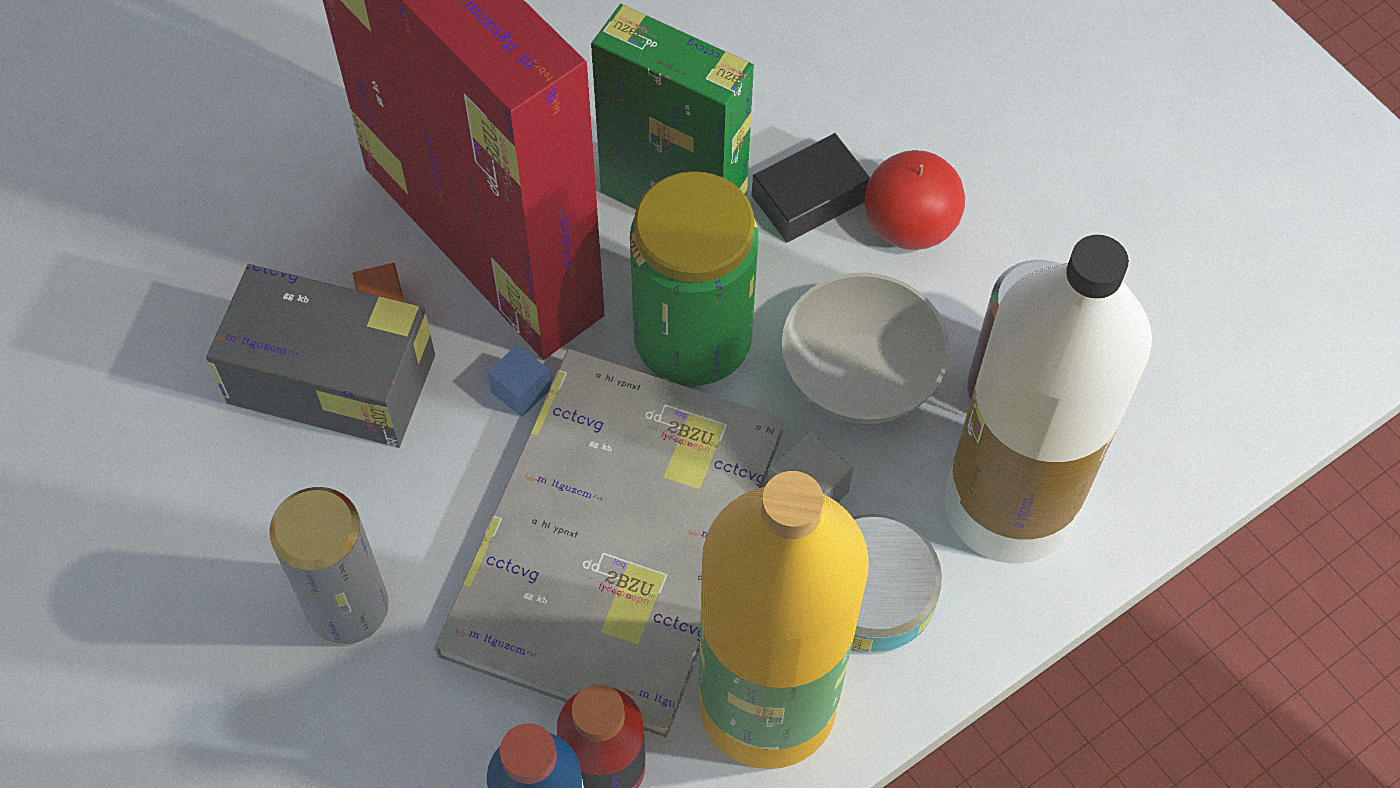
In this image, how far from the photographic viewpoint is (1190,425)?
51.83 inches

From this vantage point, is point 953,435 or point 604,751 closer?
point 604,751

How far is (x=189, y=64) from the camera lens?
144.9cm

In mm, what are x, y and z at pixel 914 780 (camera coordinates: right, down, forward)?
(220, 396, 1977)

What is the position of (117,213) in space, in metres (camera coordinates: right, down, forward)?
(-0.419, -0.130, 1.388)

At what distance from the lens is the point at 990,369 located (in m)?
1.10

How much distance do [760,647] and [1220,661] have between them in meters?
1.16

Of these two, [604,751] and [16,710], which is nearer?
[604,751]

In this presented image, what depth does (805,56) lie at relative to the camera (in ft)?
4.78

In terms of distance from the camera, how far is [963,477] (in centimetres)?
121.9

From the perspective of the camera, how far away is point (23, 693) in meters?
1.22

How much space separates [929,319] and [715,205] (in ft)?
0.62

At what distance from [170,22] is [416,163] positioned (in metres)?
0.31

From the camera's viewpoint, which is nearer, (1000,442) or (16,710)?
(1000,442)

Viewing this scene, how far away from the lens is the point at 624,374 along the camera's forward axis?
1.31 meters

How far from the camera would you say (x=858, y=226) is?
4.555ft

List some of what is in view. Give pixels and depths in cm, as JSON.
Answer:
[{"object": "block", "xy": [519, 380], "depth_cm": 129.5}, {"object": "box", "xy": [483, 148], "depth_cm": 115.5}]

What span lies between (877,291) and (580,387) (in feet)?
0.70
